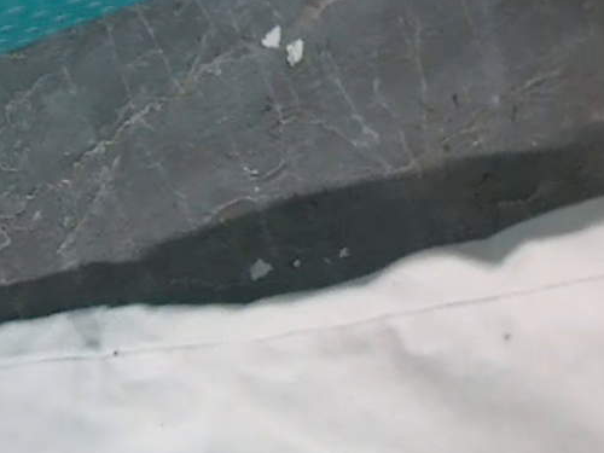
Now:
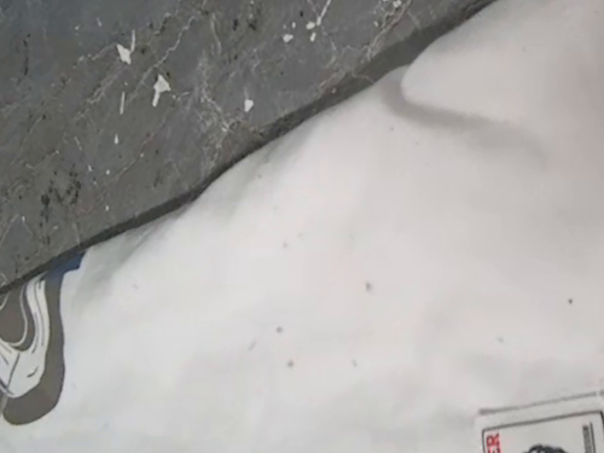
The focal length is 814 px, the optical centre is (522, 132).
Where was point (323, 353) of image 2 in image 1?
out of view
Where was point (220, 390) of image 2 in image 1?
out of view
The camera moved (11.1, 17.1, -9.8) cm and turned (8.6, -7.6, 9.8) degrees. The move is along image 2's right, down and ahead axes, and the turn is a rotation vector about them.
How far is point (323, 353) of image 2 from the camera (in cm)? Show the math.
Same point in image 1: out of view, so can't triangulate
Depth ≈ 23.9 cm
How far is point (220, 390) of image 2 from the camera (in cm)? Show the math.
Same point in image 1: out of view, so can't triangulate
Depth ≈ 26.4 cm
